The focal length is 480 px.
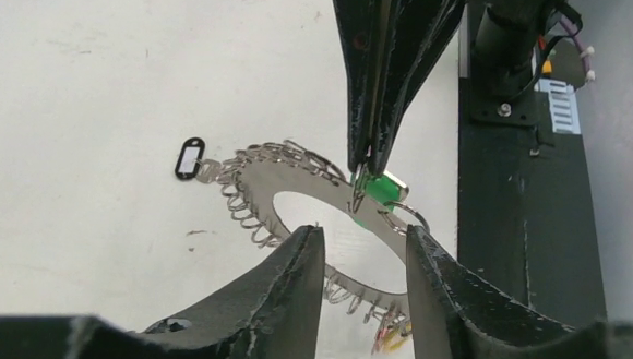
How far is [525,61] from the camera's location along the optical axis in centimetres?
48.1

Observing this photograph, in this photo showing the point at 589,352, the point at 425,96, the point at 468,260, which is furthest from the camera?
the point at 425,96

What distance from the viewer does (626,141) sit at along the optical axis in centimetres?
45.7

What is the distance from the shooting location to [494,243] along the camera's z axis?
407 mm

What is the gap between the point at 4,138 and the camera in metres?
0.495

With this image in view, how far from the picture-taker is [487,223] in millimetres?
418

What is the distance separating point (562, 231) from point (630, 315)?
0.087 metres

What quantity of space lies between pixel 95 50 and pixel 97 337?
583 millimetres

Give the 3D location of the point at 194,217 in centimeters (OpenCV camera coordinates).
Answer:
(-10.6, 3.4, 43.4)

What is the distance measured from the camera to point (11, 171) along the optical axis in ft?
1.550

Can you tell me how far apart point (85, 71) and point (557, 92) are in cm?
51.1

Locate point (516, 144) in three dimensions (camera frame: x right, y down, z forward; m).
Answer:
(0.202, -0.035, 0.459)

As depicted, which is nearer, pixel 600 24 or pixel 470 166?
pixel 470 166

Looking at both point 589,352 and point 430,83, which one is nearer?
point 589,352

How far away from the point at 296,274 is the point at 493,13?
0.432m

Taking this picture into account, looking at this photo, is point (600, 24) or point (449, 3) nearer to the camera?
point (449, 3)

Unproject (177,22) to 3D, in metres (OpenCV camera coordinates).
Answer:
(-0.158, -0.181, 0.564)

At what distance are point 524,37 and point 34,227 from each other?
1.591 feet

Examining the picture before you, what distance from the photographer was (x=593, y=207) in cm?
42.2

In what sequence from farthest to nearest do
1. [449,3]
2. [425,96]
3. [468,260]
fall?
1. [425,96]
2. [468,260]
3. [449,3]

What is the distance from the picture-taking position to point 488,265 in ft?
1.300

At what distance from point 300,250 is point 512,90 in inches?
17.27

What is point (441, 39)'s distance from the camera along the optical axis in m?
0.156
